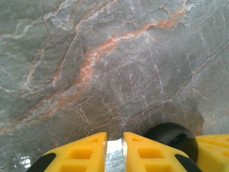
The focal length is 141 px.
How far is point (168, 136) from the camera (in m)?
0.091
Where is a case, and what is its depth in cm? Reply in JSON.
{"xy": [172, 139], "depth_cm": 9.1}
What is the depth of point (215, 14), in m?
0.104
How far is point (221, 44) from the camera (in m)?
0.113
